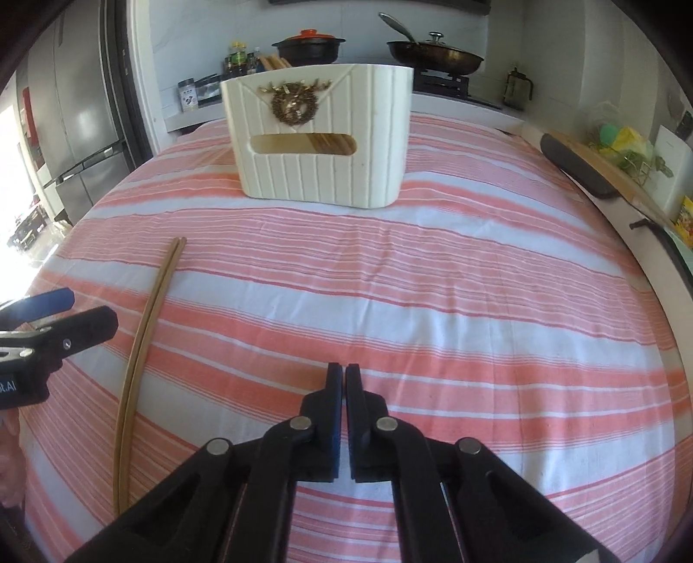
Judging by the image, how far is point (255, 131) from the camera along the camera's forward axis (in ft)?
0.603

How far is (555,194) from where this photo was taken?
271mm

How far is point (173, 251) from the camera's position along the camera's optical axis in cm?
19.5

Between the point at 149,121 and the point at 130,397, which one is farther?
the point at 149,121

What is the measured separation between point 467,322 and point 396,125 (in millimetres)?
151

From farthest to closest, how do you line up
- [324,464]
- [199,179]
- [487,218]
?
[199,179]
[487,218]
[324,464]

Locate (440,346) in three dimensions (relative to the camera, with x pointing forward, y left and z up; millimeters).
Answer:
(137, -54, -26)

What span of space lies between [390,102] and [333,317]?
15.4cm

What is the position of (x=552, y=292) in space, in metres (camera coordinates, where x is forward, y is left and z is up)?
(0.158, -0.161, 0.005)

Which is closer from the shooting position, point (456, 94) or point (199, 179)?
point (199, 179)

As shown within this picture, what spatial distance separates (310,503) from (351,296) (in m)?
0.115

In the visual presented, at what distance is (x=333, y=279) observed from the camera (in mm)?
169

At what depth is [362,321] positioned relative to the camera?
0.149 m

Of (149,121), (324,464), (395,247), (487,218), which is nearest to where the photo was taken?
(324,464)

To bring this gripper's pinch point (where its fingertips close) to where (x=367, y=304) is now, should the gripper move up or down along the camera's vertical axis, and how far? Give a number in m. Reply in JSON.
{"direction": "up", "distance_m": 0.033}

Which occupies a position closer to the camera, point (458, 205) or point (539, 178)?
point (458, 205)

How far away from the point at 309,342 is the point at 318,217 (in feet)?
0.379

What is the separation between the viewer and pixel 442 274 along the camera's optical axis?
17.1 cm

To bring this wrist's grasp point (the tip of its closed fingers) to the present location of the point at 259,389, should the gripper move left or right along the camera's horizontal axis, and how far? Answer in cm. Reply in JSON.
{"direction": "left", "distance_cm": 4.2}

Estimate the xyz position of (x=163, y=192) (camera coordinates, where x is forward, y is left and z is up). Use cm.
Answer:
(27.4, 23.7, 14.2)

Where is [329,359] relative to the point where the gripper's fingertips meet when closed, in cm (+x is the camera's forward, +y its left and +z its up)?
(0.5, 0.7, 0.6)

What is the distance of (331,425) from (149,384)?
0.117 metres

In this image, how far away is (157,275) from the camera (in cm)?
17.7

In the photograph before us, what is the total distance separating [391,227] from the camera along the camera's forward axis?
203 mm

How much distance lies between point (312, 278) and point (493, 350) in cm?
12.0

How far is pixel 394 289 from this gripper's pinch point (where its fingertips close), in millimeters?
63

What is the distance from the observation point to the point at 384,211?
0.217 metres
